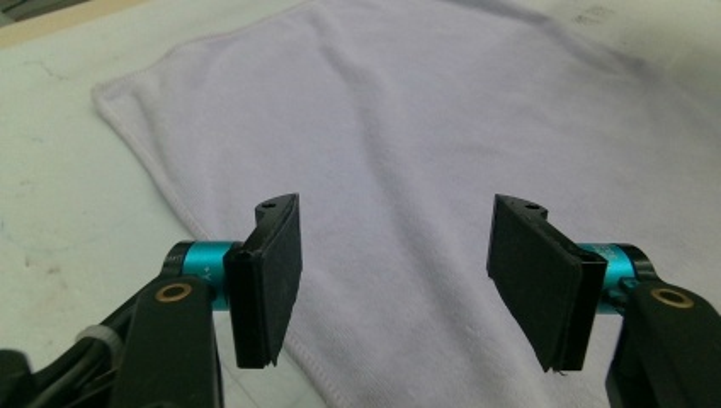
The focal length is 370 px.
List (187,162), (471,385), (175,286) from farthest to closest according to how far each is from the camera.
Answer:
(187,162), (471,385), (175,286)

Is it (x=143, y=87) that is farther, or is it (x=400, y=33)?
(x=400, y=33)

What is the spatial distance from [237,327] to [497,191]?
181 millimetres

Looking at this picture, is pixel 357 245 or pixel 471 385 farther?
pixel 357 245

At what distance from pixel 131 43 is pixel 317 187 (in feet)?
0.681

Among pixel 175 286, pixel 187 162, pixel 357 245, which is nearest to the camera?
pixel 175 286

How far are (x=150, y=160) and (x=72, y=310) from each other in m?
0.090

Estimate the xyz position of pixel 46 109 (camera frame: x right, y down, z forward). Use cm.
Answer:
(-20.3, -6.1, 23.7)

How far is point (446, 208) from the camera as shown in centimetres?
20.7

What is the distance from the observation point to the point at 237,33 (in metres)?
0.302

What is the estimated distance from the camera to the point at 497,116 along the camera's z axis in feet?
0.845

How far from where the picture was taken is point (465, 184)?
0.218 m

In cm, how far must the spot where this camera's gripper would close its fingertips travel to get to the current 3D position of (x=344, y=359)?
7.4

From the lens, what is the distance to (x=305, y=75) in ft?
0.892

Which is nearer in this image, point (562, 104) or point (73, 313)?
point (73, 313)

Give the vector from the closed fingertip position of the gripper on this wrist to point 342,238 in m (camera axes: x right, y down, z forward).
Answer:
(-0.019, 0.010, 0.078)

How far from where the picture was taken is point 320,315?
0.167 m

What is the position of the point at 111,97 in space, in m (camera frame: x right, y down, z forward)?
(-0.168, -0.072, 0.247)

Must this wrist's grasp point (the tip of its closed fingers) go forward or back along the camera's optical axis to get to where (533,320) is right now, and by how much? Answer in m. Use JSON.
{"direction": "back", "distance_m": 0.030}

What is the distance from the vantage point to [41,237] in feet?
0.599

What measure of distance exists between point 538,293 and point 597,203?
6.59 inches

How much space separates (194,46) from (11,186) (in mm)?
155

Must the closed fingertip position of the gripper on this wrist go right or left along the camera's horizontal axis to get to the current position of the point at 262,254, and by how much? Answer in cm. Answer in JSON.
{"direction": "left", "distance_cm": 2.9}

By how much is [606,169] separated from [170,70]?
1.005 feet

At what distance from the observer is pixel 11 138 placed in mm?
221

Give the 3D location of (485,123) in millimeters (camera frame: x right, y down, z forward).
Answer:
(85, -55, 252)

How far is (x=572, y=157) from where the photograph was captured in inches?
9.35
